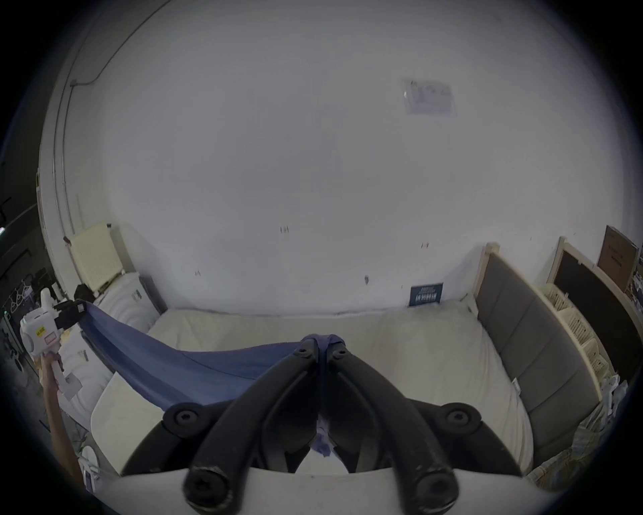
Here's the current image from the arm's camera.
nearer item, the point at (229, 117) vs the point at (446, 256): the point at (229, 117)
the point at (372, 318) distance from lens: 35.3 inches
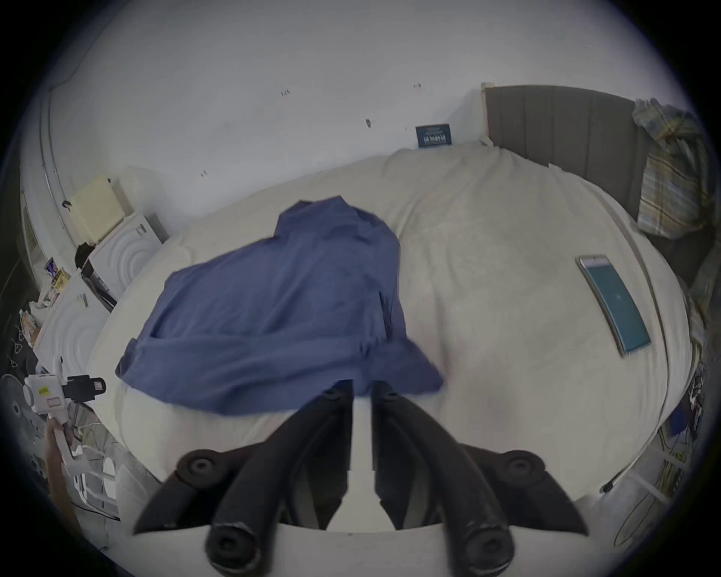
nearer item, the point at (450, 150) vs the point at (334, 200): the point at (334, 200)
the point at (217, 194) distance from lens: 40.8 inches
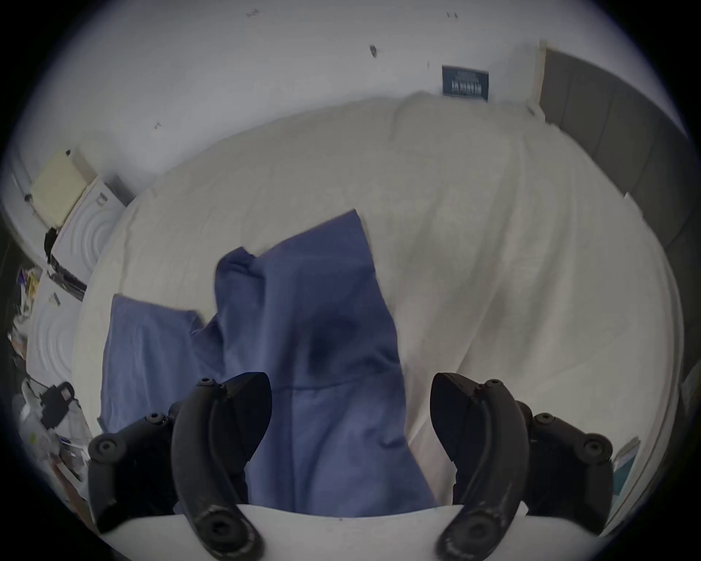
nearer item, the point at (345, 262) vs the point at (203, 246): the point at (345, 262)
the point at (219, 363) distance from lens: 6.4 inches
